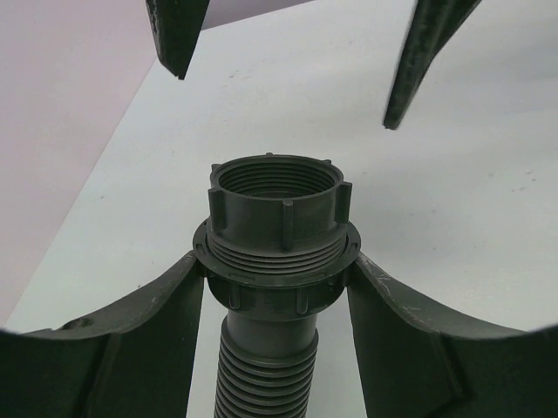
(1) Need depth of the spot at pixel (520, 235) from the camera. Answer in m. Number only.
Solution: 0.29
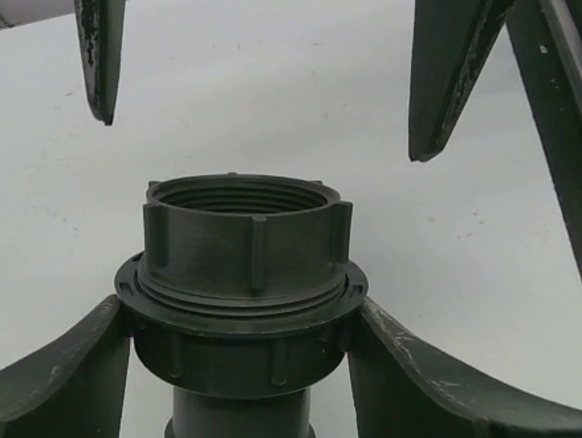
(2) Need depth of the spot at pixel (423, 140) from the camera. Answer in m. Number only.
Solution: 0.16
